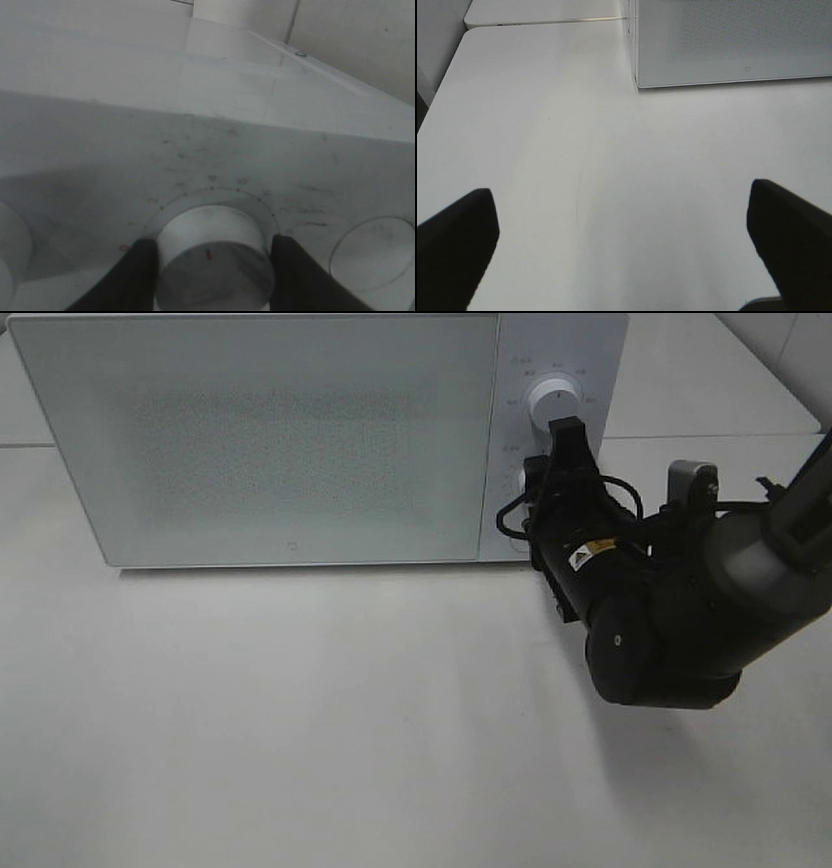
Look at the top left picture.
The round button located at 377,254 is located 0.065 m from the end effector's fingertips.
